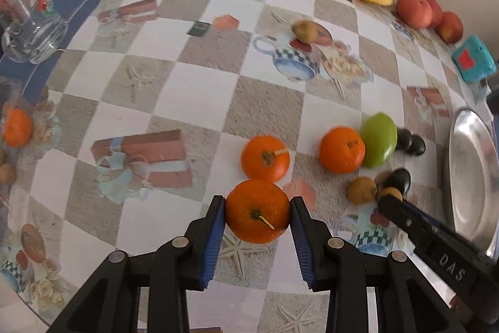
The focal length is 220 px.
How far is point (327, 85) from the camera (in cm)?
21.2
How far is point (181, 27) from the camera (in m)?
0.211
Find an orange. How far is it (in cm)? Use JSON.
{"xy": [256, 204], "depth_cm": 10.7}
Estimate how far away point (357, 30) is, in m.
0.246
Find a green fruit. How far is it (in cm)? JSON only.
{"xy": [378, 133], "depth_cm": 16.8}
